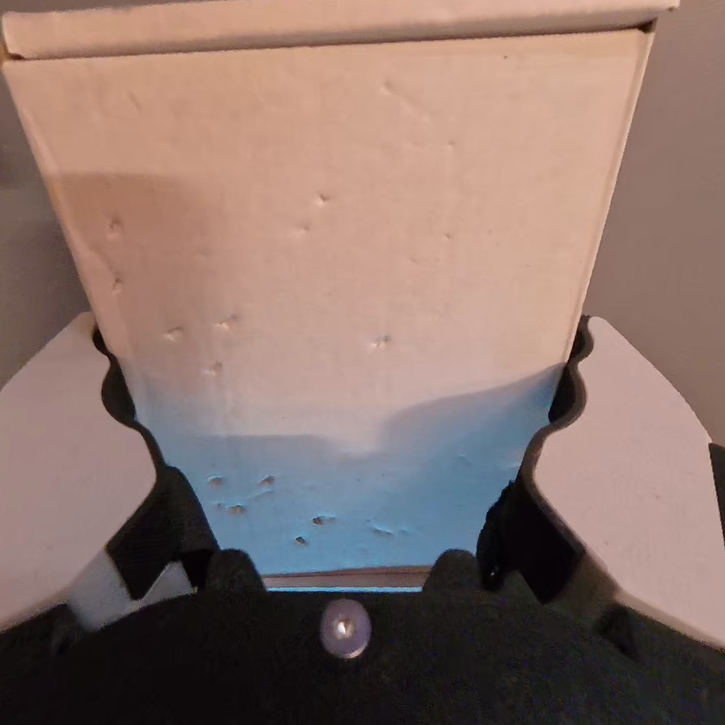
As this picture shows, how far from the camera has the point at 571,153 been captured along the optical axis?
75 mm

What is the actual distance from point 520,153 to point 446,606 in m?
0.071

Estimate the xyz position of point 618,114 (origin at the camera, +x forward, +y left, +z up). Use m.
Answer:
(0.072, -0.043, 0.042)

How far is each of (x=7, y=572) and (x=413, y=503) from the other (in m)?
0.095

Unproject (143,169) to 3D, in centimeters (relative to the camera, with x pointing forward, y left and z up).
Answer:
(7.4, 3.9, 3.4)

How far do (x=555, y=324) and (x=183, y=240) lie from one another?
0.079m

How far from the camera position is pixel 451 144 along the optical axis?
0.242ft

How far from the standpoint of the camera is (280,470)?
0.395ft

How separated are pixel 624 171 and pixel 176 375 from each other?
0.136 metres

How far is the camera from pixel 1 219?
130 millimetres

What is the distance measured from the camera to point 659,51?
110 mm

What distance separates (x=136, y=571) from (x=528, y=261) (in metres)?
0.087

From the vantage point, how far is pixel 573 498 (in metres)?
0.073

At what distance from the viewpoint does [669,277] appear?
14.8 centimetres

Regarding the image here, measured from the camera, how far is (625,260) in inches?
5.68

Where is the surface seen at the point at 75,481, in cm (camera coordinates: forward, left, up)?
(7.1, 4.6, -1.9)

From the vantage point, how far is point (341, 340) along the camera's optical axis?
97 millimetres
